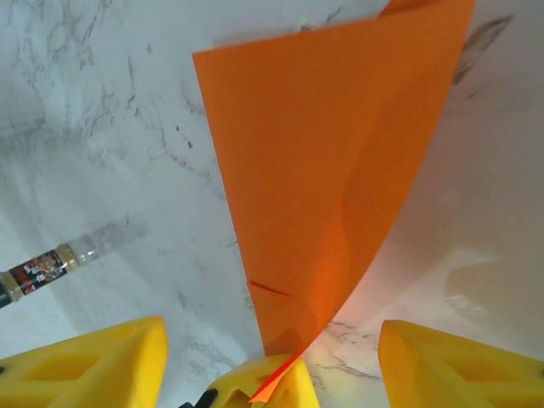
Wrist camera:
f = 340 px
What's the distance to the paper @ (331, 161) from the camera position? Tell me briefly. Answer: About 4.0 in.
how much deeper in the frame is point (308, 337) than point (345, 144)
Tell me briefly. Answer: Around 2.1 in deeper.
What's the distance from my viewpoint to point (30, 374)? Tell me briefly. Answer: Roughly 2.5 in.
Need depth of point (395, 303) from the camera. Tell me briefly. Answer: Depth: 4.4 in.
